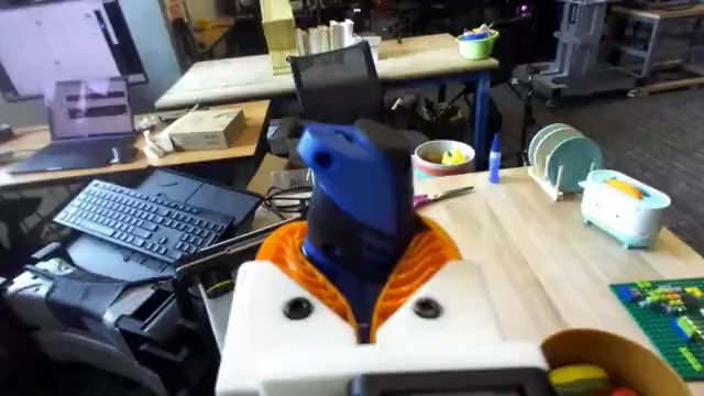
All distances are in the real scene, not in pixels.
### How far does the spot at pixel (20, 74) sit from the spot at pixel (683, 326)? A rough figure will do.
roughly 2.2 meters

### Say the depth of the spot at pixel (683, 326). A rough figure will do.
roughly 0.6 meters

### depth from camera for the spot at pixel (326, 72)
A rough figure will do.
roughly 2.1 meters

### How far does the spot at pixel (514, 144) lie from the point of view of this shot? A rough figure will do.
roughly 2.7 meters

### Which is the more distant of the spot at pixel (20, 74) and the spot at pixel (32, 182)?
the spot at pixel (20, 74)

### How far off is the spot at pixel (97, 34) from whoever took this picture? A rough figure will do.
roughly 1.6 meters

